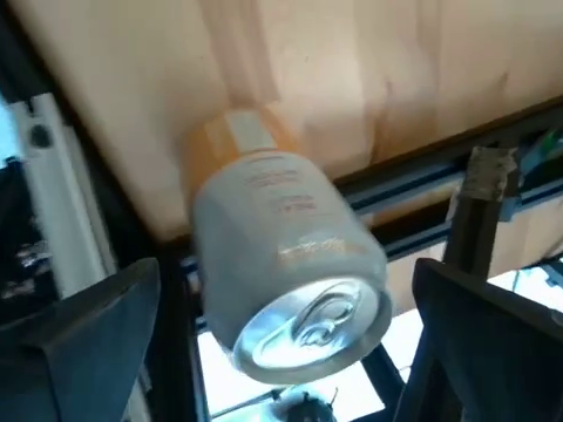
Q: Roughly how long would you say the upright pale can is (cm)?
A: 13.5 cm
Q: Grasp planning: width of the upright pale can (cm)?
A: 6.8 cm
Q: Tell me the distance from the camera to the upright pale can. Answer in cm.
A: 13.0 cm
